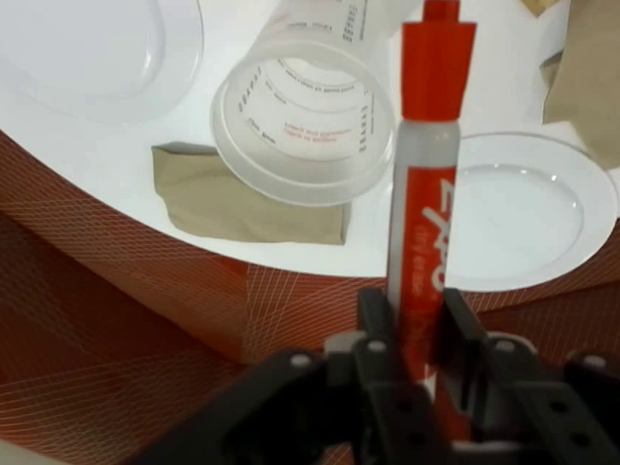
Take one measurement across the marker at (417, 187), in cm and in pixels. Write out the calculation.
Actual size ≈ 1.6 cm
Opposite edges: (393, 185), (453, 192)
Size in pixels = √((453 - 393)² + (192 - 185)²) = 60 px
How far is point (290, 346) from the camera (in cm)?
129.1
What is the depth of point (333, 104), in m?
0.337
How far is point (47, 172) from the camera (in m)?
0.884
